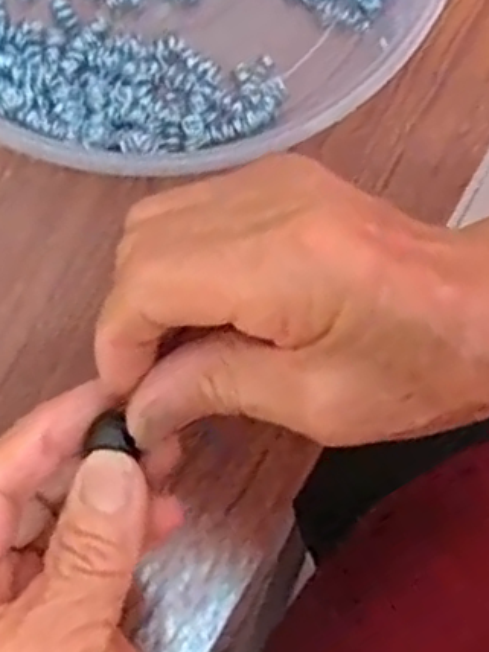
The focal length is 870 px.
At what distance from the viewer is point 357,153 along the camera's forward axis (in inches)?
13.11

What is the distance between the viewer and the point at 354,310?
0.194 meters

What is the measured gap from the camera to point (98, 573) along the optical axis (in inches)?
8.81

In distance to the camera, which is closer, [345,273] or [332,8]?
[345,273]

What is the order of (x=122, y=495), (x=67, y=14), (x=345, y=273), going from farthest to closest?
1. (x=67, y=14)
2. (x=122, y=495)
3. (x=345, y=273)

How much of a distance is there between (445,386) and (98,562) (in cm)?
9.6

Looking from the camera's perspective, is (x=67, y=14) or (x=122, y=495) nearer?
(x=122, y=495)

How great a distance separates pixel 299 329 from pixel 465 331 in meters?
0.042

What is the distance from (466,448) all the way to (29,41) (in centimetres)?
26.0

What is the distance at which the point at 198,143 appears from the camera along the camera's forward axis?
314 millimetres

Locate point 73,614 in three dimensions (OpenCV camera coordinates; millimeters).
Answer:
(-41, 69, 217)

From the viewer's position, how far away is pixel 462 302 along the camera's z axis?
210 mm

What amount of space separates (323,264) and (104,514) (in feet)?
0.305

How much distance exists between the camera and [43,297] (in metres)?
0.323

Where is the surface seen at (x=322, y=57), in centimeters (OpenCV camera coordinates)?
(3.1, -10.5, 33.3)

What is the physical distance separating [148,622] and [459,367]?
16.1 cm

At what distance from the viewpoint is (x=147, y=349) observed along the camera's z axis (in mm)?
226

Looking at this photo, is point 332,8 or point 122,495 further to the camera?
point 332,8

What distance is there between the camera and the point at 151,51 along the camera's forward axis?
1.025ft

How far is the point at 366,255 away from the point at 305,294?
0.016 m

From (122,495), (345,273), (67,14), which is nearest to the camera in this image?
(345,273)

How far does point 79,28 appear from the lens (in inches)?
12.45

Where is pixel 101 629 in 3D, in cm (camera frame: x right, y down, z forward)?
(-3.5, 7.3, 21.9)
